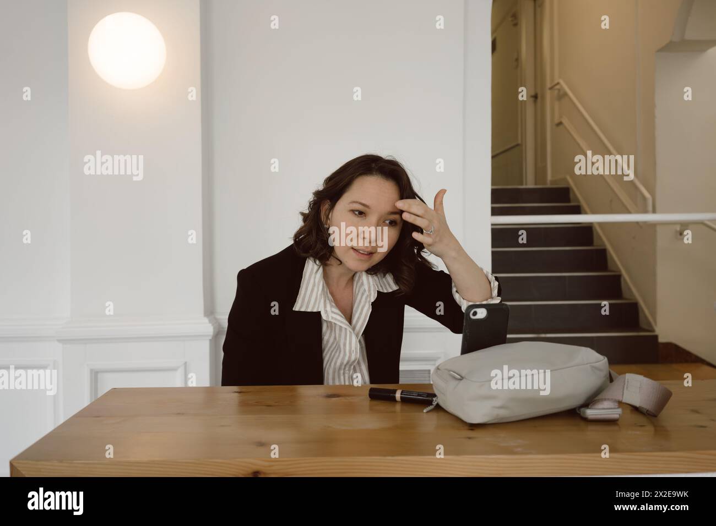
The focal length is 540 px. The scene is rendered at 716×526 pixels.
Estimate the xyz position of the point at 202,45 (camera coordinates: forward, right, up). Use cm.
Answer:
(225, -65, 91)

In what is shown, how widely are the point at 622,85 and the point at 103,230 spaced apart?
170 inches

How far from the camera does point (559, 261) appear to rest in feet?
15.8

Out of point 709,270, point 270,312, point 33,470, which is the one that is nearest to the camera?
point 33,470

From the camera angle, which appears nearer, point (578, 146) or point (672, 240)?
point (672, 240)

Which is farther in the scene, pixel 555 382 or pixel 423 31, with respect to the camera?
pixel 423 31

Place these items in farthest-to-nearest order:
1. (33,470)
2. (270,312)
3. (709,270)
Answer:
(709,270), (270,312), (33,470)

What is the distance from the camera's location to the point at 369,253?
61.4 inches

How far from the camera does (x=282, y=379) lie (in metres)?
1.64

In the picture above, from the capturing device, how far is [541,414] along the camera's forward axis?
90cm

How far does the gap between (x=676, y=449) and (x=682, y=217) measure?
7.58 ft

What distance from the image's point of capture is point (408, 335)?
2.37 metres

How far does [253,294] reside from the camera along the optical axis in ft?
5.27

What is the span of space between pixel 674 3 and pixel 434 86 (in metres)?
2.66

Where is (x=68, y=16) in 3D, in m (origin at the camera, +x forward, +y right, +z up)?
(2.16, -1.16, 0.99)

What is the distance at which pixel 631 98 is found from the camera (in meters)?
4.46

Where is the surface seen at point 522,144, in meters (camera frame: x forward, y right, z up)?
(6.69, 2.06, 1.47)

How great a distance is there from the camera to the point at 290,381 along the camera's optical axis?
1616mm

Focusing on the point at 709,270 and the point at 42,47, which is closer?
the point at 42,47

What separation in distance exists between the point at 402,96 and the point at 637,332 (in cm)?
294

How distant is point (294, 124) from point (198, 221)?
23.2 inches

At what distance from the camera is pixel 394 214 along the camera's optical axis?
1.59m

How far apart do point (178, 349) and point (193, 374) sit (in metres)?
0.12
